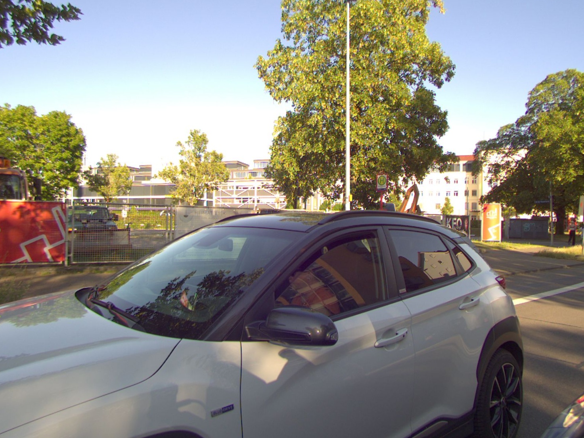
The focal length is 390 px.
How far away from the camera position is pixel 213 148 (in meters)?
31.5

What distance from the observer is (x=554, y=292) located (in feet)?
30.5

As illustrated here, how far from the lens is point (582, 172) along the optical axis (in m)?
23.5

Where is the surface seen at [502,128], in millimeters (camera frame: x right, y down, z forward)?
(20758, -8717, 41165)

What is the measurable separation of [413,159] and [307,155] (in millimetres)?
5057

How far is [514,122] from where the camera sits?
40.9 metres

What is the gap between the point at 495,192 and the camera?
136 ft

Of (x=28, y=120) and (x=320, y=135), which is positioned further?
(x=28, y=120)

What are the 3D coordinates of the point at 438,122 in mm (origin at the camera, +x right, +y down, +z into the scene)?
(5652, -3617, 15839)

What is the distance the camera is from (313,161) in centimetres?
1851

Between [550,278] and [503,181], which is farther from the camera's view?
[503,181]

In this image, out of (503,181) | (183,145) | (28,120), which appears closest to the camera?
(28,120)

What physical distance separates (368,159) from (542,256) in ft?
28.9

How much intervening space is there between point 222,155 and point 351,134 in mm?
19143

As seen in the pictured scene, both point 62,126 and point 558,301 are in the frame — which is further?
point 62,126

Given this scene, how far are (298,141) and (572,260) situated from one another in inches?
485

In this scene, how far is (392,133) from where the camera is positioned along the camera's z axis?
15985mm

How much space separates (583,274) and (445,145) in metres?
6.61

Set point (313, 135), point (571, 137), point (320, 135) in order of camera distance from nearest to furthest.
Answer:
point (313, 135), point (320, 135), point (571, 137)

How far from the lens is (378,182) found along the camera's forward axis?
47.9 ft

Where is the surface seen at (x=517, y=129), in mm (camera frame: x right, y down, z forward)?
(22979, -8857, 42511)

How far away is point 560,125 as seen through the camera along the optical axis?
21.6 metres

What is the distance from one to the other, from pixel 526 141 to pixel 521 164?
3.51 m
